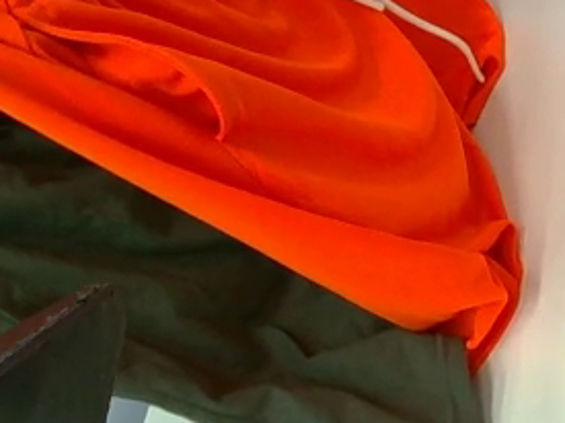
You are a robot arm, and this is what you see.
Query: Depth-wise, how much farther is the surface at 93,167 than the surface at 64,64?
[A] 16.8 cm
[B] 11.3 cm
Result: B
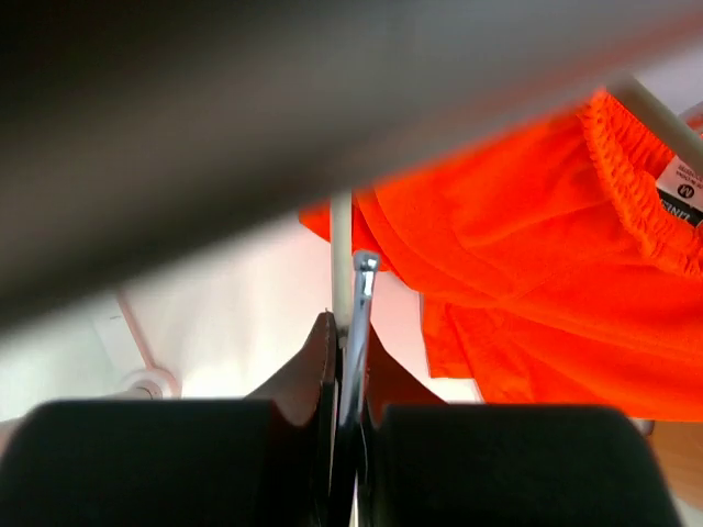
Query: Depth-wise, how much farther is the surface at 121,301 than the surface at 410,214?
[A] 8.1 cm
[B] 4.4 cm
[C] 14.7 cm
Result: A
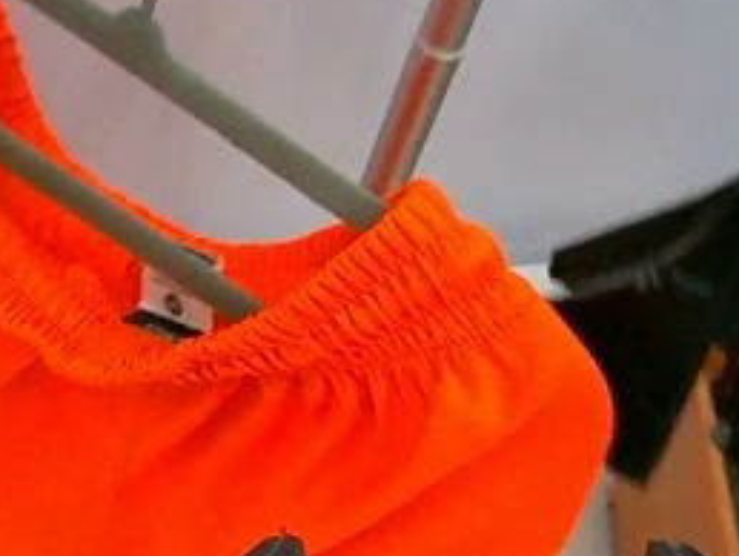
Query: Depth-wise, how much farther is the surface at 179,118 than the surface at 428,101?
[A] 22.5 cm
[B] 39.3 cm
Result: A
